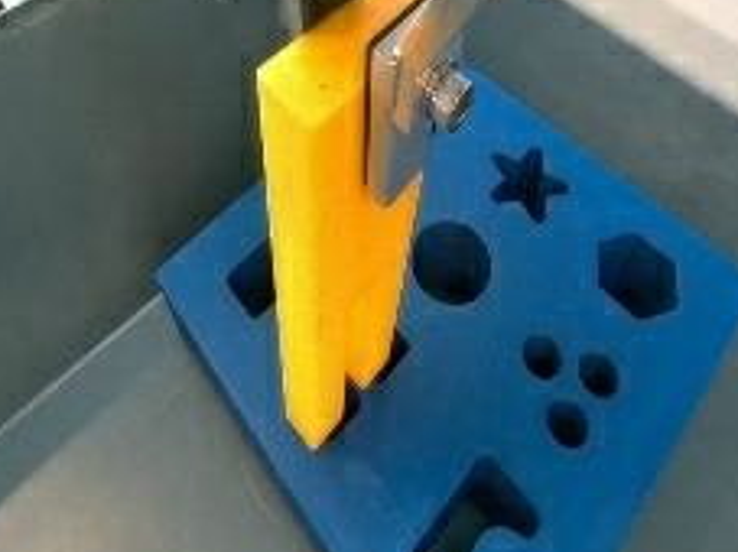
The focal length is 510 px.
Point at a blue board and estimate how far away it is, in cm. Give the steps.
Pixel: (560, 336)
Edges: (288, 493), (699, 237)
Size in the image = sqrt((699 - 288)**2 + (493 - 237)**2) = 484 px
Physical size ~ 24.1 cm
Distance from the camera = focal length * physical size / size in the image = 510 * 24.1 / 484 = 25.4 cm
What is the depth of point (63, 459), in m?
0.29
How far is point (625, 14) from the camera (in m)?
0.07
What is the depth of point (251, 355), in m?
0.26
